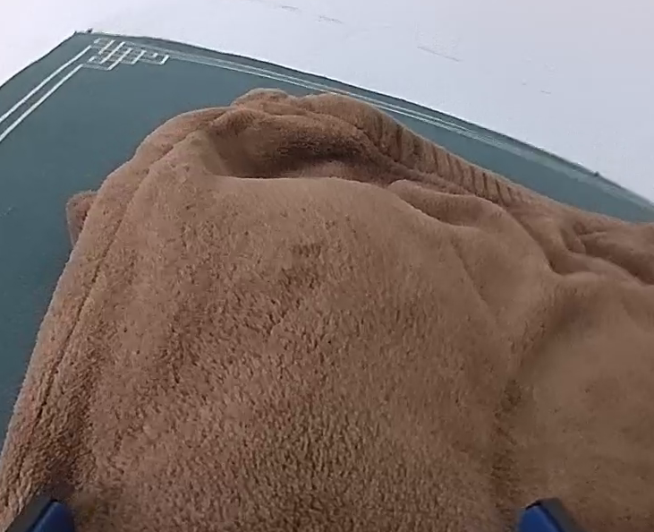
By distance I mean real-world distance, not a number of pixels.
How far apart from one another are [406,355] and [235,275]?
45 millimetres

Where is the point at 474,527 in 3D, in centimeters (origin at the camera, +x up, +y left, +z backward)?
(-5.3, -3.2, -10.2)

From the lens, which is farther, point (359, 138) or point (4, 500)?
point (359, 138)

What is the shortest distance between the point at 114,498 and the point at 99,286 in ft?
0.183

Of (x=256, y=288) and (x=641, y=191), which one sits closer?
(x=256, y=288)

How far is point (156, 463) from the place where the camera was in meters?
0.098

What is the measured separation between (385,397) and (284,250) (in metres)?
0.045

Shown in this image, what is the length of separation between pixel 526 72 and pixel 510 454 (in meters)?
0.467

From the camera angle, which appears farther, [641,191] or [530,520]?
[641,191]

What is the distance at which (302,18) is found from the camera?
45.5 cm

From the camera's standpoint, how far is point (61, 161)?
9.44 inches

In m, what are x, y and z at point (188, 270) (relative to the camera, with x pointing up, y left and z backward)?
(-0.001, 0.034, -0.133)

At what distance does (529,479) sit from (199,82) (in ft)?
1.153

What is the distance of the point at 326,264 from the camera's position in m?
0.136

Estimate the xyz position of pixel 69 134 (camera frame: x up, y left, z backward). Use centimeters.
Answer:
(7.4, 13.5, -26.5)

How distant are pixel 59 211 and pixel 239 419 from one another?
14.8cm

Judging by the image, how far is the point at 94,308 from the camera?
124mm

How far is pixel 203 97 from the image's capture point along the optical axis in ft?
1.185

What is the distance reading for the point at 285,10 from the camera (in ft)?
1.476

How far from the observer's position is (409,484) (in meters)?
0.104

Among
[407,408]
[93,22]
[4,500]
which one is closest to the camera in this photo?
[4,500]

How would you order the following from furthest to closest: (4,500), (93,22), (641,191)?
(641,191), (93,22), (4,500)

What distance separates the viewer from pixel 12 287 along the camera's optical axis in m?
0.164
